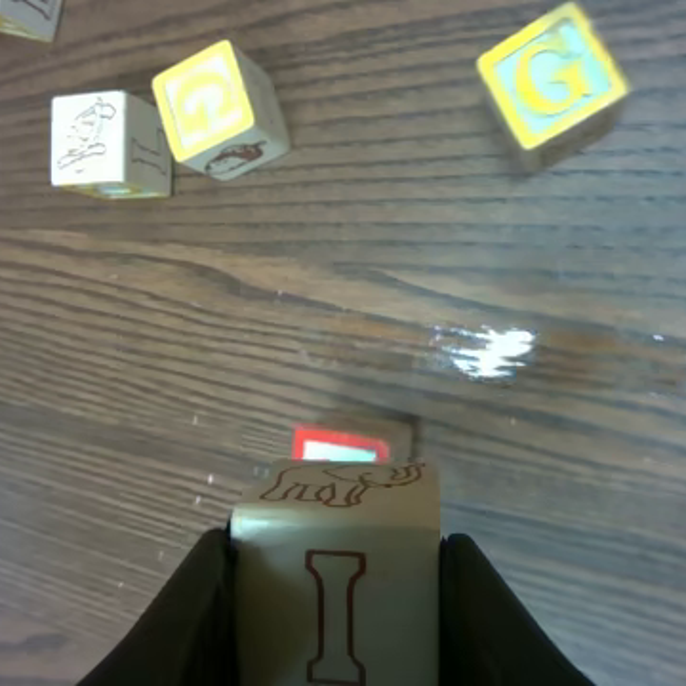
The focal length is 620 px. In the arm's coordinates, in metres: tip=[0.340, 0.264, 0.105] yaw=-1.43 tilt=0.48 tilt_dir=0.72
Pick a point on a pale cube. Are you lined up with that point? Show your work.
Pale cube: at (334, 570)
Where the gripper would land: (357, 567)
Gap right in the picture ≈ 0.000 m
Gap up in the picture ≈ 0.004 m
Picture right, in the arm's axes = (cos(yaw), sin(yaw)) = (cos(-1.43), sin(-1.43)) = (0.140, -0.990)
Picture up, in the arm's axes = (-sin(yaw), cos(yaw)) = (0.990, 0.140)
Move = gap right × picture right + gap up × picture up = 0.000 × (0.140, -0.990) + 0.004 × (0.990, 0.140) = (0.004, 0.001) m
Goal = tip + move = (0.340, 0.264) + (0.004, 0.001) = (0.344, 0.265) m
Length of the move = √(0.004² + 0.001²) = 0.004 m
Lined up (within 0.02 m)? 0.004 < 0.02, so yes
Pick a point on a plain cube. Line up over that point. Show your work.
Plain cube: at (107, 141)
Where the gripper would land: (357, 567)
Gap right in the picture ≈ -0.113 m
Gap up in the picture ≈ 0.097 m
Picture right, in the arm's axes = (cos(yaw), sin(yaw)) = (cos(-1.43), sin(-1.43)) = (0.140, -0.990)
Picture up, in the arm's axes = (-sin(yaw), cos(yaw)) = (0.990, 0.140)
Move = gap right × picture right + gap up × picture up = -0.113 × (0.140, -0.990) + 0.097 × (0.990, 0.140) = (0.080, 0.125) m
Goal = tip + move = (0.340, 0.264) + (0.080, 0.125) = (0.420, 0.389) m
Length of the move = √(0.080² + 0.125²) = 0.148 m
Lined up to begin with (within 0.02 m)? 0.148 ≥ 0.02, so no
